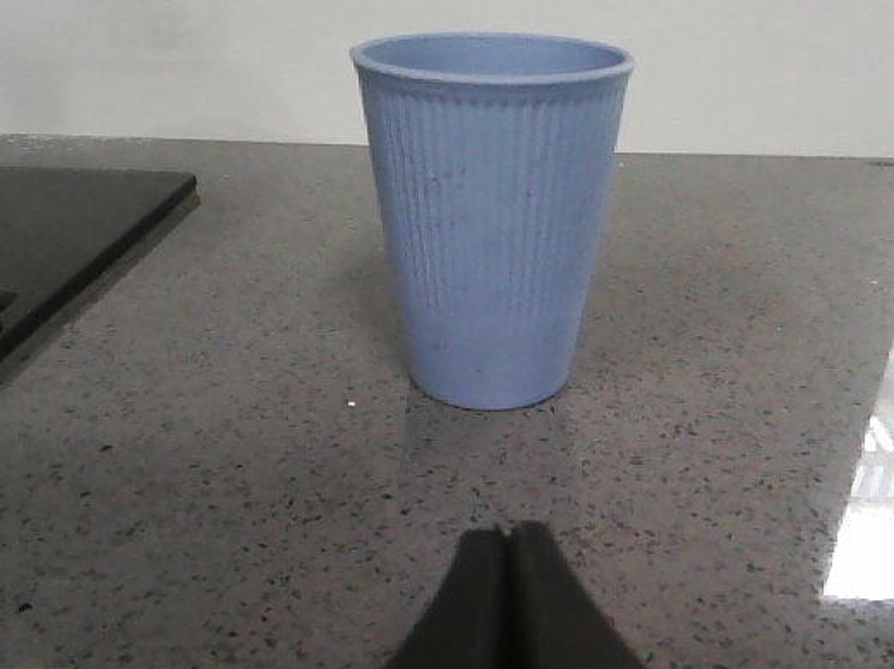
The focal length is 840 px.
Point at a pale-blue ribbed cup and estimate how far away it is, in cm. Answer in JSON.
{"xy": [491, 225], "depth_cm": 23.5}
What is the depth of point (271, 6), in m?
0.53
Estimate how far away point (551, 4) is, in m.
0.52
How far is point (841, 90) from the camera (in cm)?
53.7
